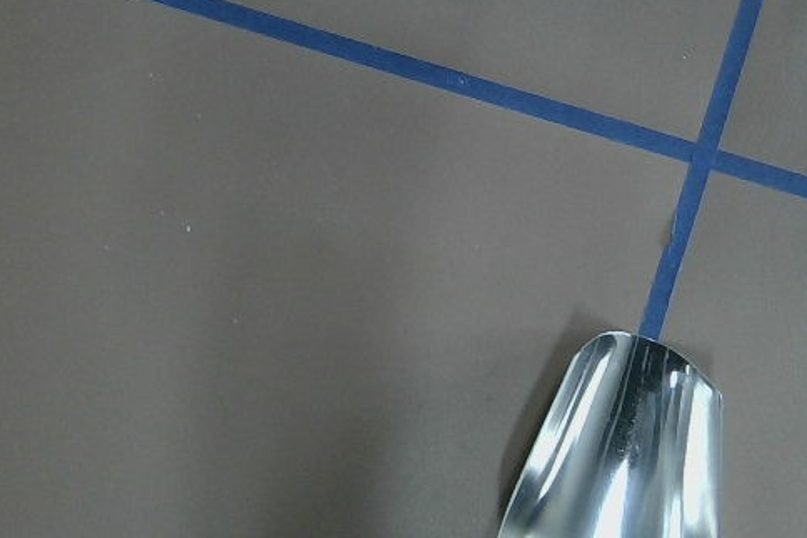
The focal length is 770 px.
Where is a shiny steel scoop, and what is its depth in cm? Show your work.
Position in the image: (609, 530)
Endpoints: (523, 473), (718, 478)
Span in pixels = √((718 − 523)² + (478 − 473)²) = 195 px
Physical span ≈ 8.9 cm
Depth = focal length × physical span ÷ span in pixels = 770 × 8.9 ÷ 195 = 35.1 cm
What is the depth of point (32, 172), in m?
0.355
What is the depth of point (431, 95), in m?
0.359
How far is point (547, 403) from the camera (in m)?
0.363
